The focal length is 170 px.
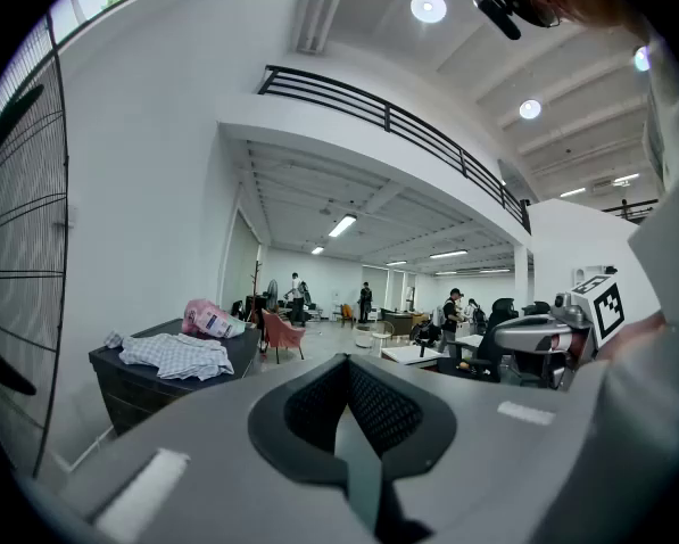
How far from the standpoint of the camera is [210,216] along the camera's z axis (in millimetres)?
1454

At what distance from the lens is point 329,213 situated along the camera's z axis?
251.1cm

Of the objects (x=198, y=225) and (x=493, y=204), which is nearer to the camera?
(x=198, y=225)

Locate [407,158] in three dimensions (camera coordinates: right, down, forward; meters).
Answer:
(0.706, -1.192, 1.535)

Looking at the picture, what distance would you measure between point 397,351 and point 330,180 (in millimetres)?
2359

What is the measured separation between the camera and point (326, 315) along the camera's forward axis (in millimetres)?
5678

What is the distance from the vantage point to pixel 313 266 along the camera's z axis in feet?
18.57

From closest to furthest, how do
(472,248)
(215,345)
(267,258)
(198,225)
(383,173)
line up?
1. (215,345)
2. (198,225)
3. (383,173)
4. (472,248)
5. (267,258)

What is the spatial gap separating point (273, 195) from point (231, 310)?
2.41 metres

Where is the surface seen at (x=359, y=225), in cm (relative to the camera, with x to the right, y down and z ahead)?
(45.3, -102.9, 372.9)

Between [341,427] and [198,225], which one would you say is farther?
[198,225]

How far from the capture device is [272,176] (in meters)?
2.24

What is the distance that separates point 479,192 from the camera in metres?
1.96

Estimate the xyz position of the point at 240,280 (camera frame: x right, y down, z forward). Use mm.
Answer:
(-2276, 193, 3655)

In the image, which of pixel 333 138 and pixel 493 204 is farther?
pixel 493 204

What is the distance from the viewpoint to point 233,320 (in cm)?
68.8

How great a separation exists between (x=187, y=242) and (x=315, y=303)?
4.73 meters

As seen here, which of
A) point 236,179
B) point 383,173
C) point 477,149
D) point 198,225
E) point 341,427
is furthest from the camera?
point 477,149

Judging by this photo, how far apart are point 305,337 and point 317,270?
2294 mm

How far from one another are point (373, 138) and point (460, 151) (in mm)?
1886

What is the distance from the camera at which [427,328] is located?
163.94 inches

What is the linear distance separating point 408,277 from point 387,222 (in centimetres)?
256.3

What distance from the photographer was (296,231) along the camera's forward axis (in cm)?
456.4
